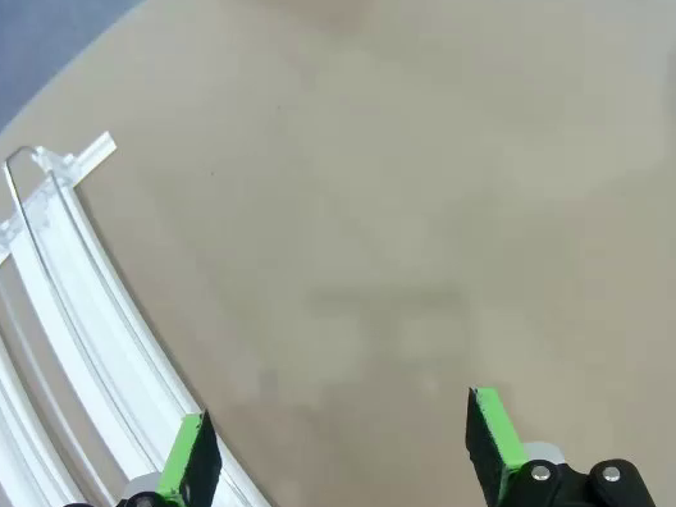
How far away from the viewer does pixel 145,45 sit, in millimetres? 295
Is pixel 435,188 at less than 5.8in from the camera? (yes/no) No
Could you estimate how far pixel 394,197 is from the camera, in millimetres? 255
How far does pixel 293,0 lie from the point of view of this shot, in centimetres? 28.7
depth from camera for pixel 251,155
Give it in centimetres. 27.0
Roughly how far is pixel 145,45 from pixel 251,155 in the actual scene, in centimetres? 13.1
